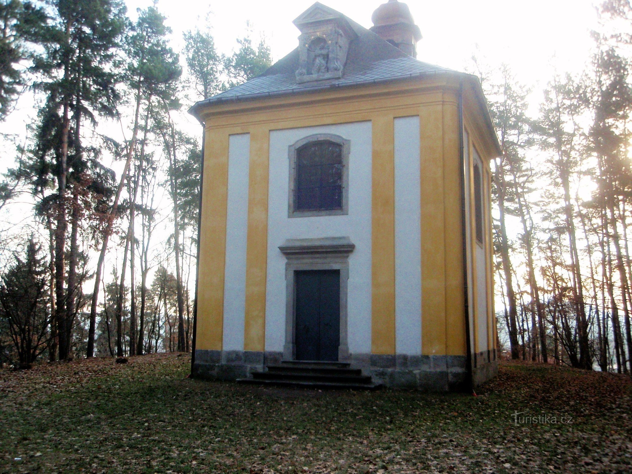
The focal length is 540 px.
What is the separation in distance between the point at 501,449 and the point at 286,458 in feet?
8.58

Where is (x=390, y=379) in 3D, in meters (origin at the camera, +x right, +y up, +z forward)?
(1.52, -2.91, 11.08)

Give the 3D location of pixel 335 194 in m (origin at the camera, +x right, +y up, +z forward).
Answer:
(0.45, 0.97, 12.48)

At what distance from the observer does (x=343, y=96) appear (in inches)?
493

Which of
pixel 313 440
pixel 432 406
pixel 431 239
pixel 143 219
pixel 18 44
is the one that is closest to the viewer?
pixel 313 440

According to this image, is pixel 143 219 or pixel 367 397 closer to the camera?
pixel 367 397

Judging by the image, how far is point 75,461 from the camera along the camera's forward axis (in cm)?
605

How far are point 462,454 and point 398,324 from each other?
4945mm

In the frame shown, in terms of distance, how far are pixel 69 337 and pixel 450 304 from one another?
43.5 feet

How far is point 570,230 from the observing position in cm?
2233

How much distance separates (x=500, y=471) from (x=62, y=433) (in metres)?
5.63

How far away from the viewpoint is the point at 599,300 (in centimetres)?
1952

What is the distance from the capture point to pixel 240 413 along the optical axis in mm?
8625

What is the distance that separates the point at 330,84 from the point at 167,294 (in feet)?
73.9

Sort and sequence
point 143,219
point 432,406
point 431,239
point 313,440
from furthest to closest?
point 143,219
point 431,239
point 432,406
point 313,440

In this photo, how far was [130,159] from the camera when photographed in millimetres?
21547

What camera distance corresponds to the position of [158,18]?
21.8 meters

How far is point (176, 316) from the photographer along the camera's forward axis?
114 feet

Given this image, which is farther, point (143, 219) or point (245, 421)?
point (143, 219)

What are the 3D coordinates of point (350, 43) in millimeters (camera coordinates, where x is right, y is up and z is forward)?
(893, 5052, 14086)

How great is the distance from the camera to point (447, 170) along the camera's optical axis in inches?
457

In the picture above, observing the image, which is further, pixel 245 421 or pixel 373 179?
pixel 373 179

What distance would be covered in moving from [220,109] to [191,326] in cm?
1927
